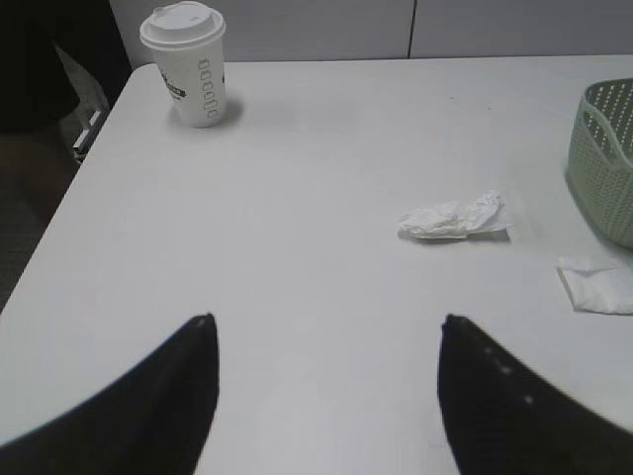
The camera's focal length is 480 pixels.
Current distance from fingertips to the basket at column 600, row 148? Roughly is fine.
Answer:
~0.41 metres
